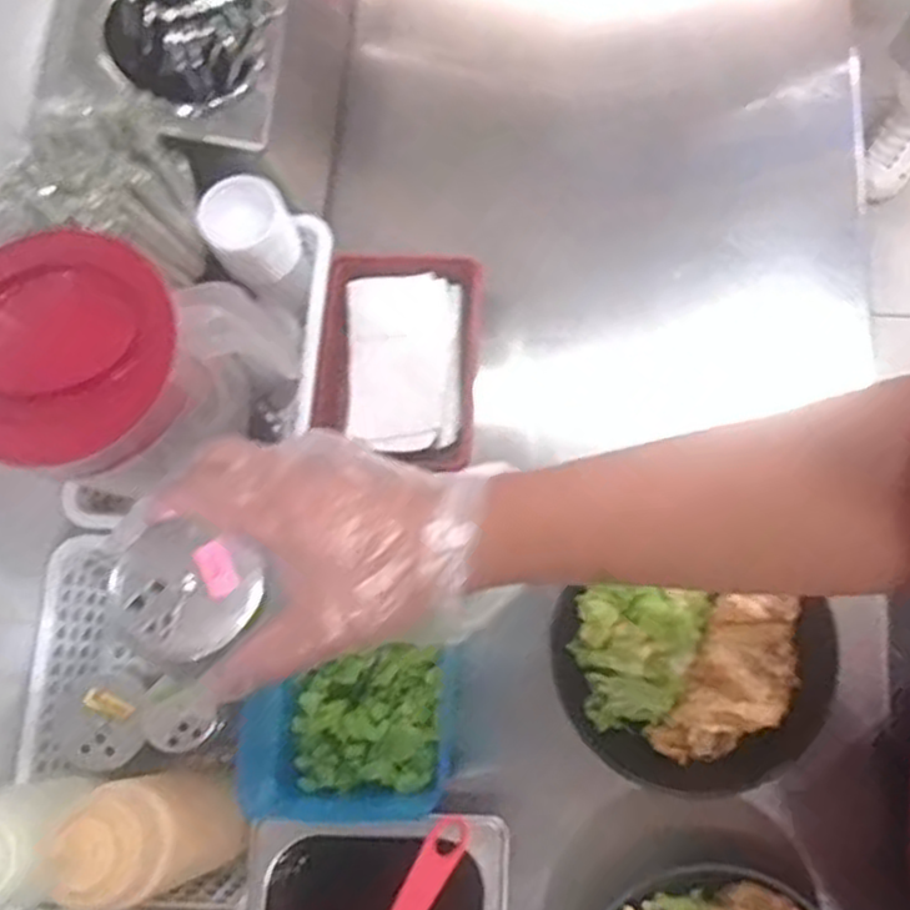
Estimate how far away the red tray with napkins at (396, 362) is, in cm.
70.1
